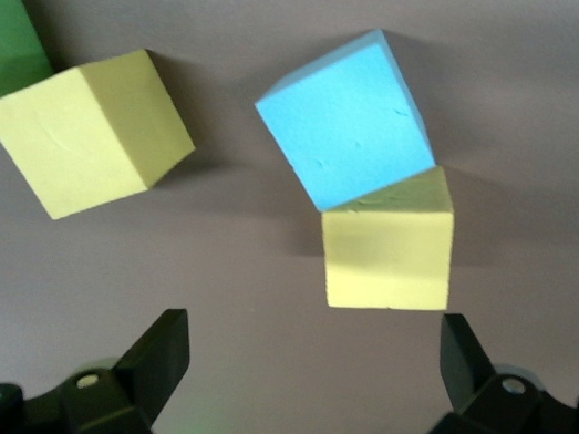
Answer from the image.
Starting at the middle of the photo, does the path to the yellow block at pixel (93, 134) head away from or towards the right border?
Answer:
away from
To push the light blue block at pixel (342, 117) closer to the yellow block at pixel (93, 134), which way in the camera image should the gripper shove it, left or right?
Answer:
left
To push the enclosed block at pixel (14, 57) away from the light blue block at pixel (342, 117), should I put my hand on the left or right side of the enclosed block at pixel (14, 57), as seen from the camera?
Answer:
right
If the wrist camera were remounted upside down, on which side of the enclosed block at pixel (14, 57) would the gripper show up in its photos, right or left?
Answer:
left
